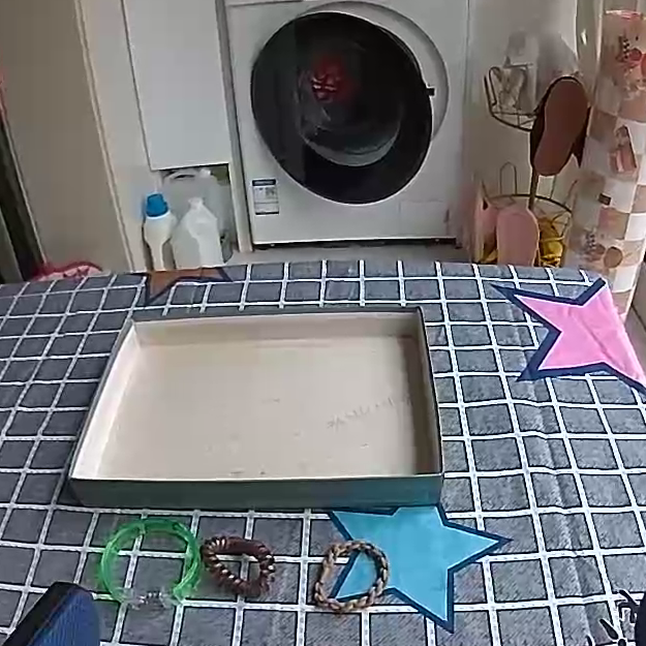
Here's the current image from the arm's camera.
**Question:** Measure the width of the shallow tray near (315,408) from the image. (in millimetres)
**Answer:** ~304 millimetres

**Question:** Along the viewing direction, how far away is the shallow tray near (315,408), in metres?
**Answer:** ~0.55 metres

